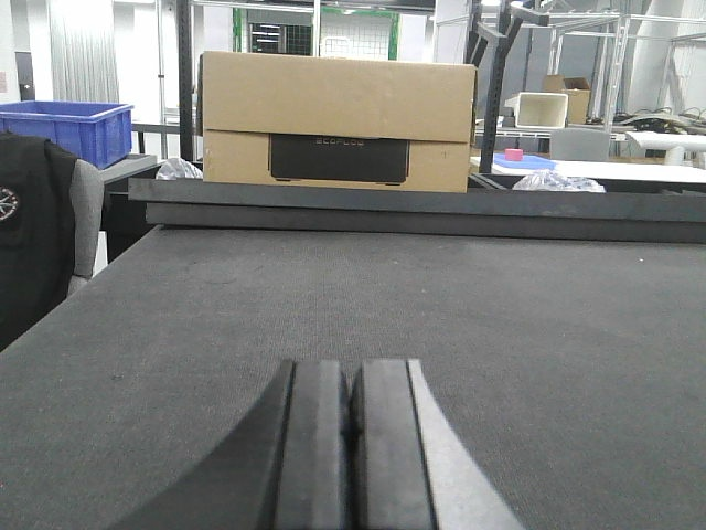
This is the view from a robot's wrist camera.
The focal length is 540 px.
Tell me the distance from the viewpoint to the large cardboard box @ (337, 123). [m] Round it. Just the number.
0.94
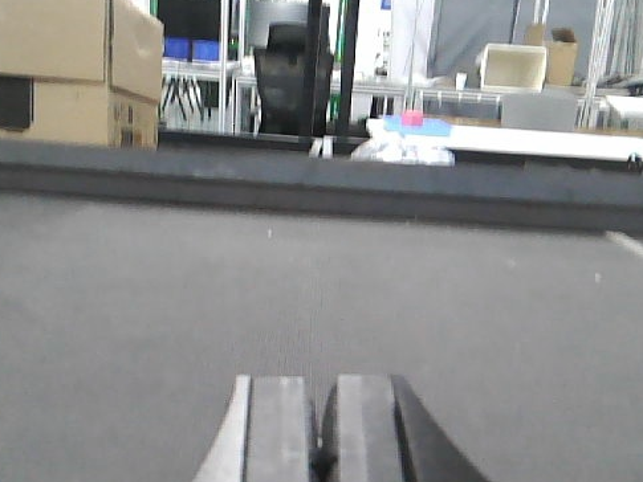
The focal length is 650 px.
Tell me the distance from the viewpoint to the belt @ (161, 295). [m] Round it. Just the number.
0.61
